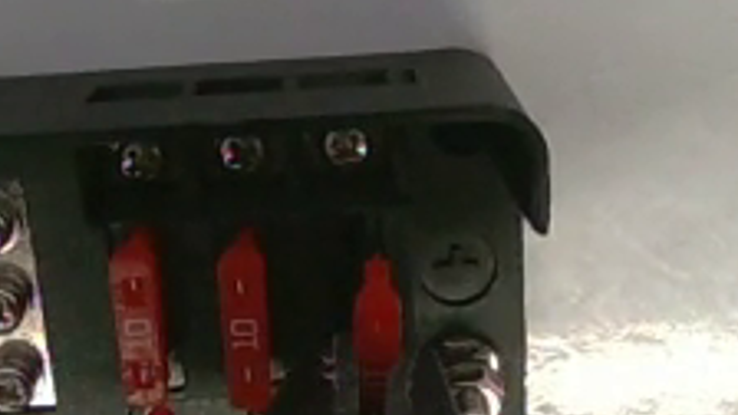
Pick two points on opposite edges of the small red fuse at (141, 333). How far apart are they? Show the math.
True span ≈ 2.2 cm
Opposite edges: (132, 236), (149, 407)
Span in the image = √((149 - 132)² + (407 - 236)²) = 172 px
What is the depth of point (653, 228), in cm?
18.2
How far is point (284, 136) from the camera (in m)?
0.153
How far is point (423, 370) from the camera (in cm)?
13.8
